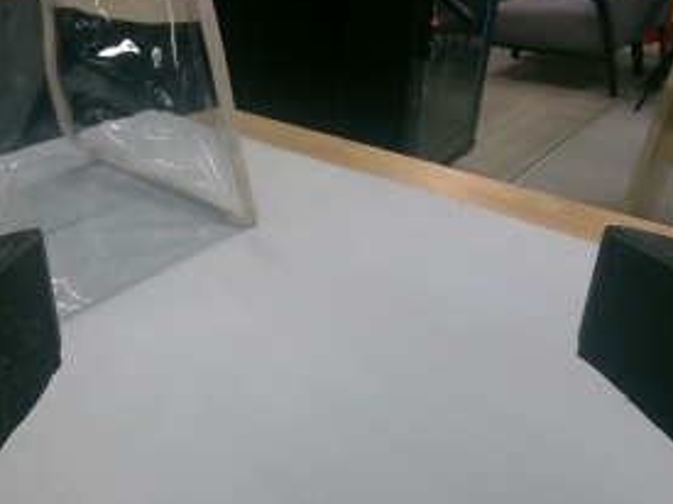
What is the true 3D distance from the spot at [6, 277] to the spot at [409, 309] in inches? Round it. Reply in plain English.
Just about 11 in.
How far is the spot at [588, 194] from the spot at [387, 42] in inches? Round it. Reply in plain English.
About 38 in, straight-line.
Given the spot at [387, 42] and the spot at [490, 111], return the one closer to the camera. Reply in plain English.
Looks like the spot at [387, 42].
